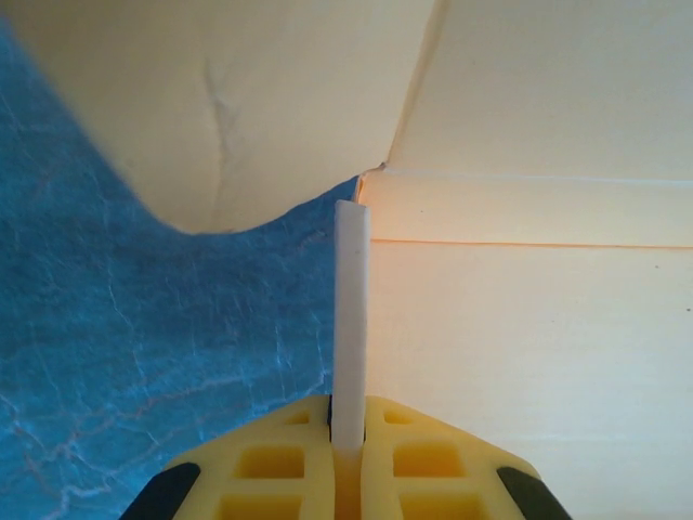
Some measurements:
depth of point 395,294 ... 11.3 centimetres.
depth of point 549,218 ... 10.4 centimetres.
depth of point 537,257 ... 11.6 centimetres.
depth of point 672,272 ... 12.0 centimetres.
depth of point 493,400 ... 11.4 centimetres.
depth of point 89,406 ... 14.7 centimetres.
